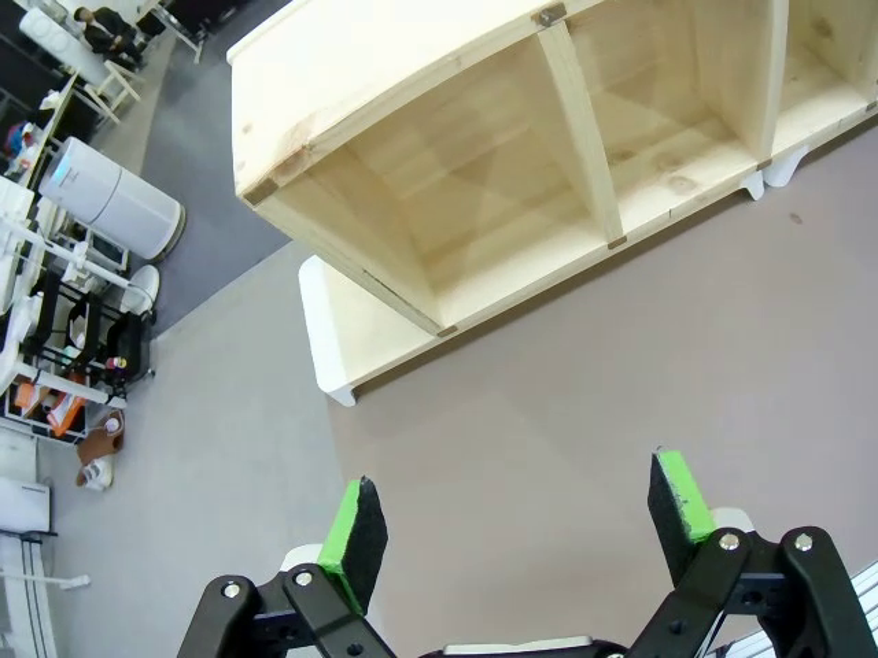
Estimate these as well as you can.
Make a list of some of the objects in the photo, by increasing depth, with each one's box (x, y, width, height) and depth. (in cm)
1. wooden cubby shelf: [228, 0, 650, 403]; 53.8 cm
2. white sneaker: [81, 455, 33, 36]; 195.5 cm
3. white cylindrical trash can: [40, 137, 144, 123]; 196.4 cm
4. wooden stool: [84, 62, 60, 63]; 326.7 cm

